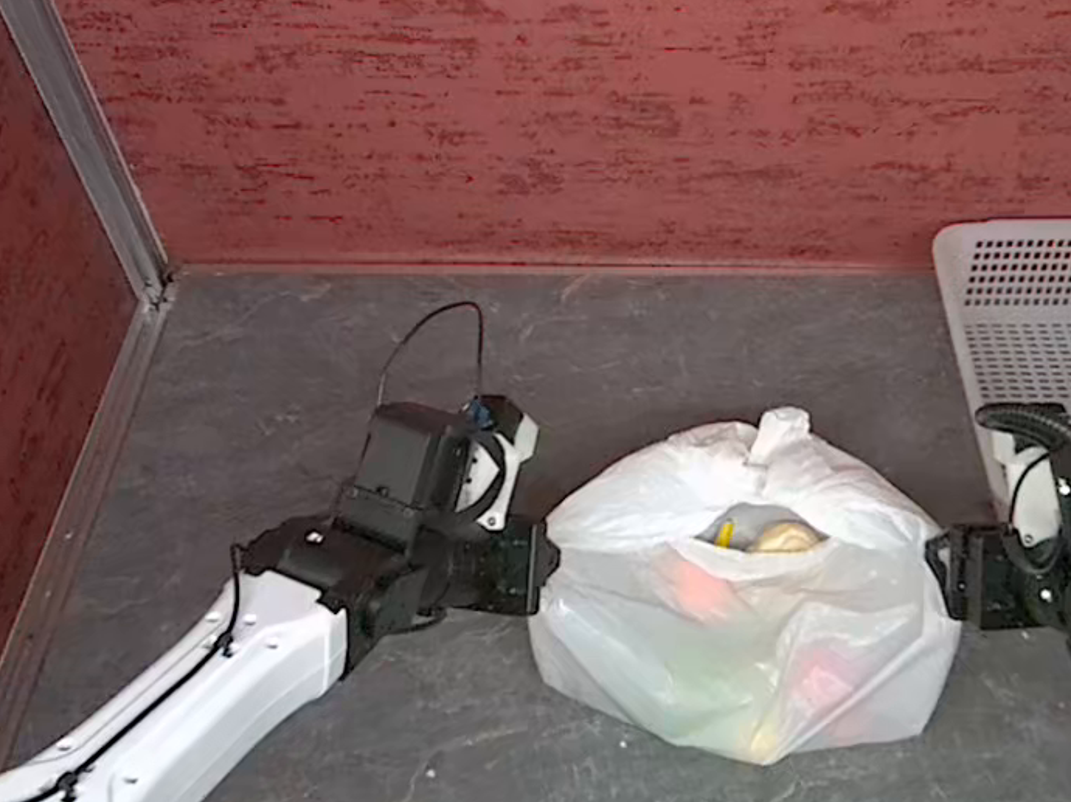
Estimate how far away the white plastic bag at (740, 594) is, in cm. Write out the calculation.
Physical size ≈ 26.5 cm
Opposite edges: (696, 429), (785, 760)
Size in the image = sqrt((785 - 696)^2 + (760 - 429)^2) = 343 px
Focal length ≈ 1120 px
Depth = focal length * physical size / size in the image = 1120 * 26.5 / 343 = 86.5 cm
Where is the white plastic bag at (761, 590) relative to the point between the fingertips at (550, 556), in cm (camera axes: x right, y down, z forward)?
16.9, 4.0, 7.5
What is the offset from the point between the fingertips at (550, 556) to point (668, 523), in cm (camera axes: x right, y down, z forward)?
9.0, -2.4, 1.0
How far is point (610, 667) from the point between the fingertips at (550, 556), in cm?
9.5
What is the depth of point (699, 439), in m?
0.893
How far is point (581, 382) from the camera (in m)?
1.151
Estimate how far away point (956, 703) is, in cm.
92.8
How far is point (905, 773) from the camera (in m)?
0.893
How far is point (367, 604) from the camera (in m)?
0.601
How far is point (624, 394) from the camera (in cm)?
113.7
